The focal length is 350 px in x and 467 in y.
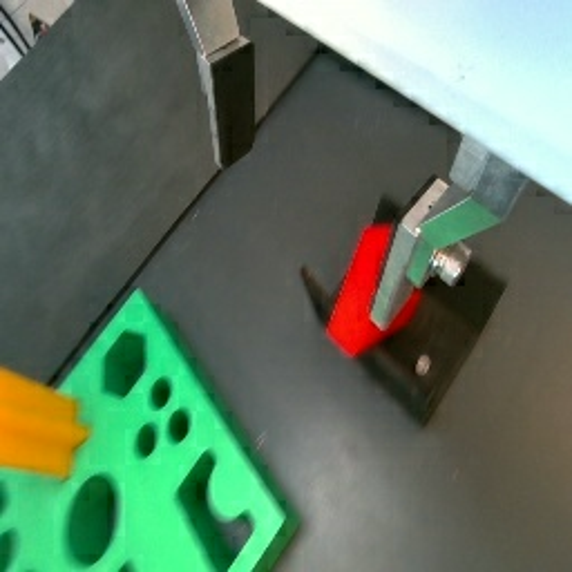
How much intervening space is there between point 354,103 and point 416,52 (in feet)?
1.284

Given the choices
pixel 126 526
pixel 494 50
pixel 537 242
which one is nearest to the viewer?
pixel 494 50

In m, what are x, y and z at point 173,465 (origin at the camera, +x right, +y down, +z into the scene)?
(-0.087, 0.109, 0.285)

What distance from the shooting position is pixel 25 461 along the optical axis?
0.274 m

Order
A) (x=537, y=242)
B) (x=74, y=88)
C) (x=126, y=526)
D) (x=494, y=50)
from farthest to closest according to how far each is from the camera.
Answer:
1. (x=74, y=88)
2. (x=537, y=242)
3. (x=126, y=526)
4. (x=494, y=50)

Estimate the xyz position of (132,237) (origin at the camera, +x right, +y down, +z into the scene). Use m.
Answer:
(-0.180, -0.047, 0.429)

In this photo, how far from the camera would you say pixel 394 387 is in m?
0.270

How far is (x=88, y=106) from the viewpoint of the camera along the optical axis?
0.400m

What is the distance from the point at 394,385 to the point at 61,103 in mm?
415

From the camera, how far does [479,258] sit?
0.321m

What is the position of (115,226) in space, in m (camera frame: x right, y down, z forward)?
(-0.199, -0.056, 0.421)

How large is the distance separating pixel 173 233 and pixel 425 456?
1.117ft

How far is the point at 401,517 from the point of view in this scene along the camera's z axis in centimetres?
26.9

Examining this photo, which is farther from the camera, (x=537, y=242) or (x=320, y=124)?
(x=320, y=124)

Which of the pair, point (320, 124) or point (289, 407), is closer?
point (289, 407)

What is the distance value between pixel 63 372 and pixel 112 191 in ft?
0.573

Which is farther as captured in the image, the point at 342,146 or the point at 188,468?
the point at 342,146

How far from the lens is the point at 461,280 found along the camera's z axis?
293 mm

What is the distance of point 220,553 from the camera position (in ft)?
0.897

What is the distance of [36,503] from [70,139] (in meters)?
0.288

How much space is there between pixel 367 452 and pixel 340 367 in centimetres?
6.0

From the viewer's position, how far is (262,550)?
9.60 inches

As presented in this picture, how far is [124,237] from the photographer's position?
425 mm
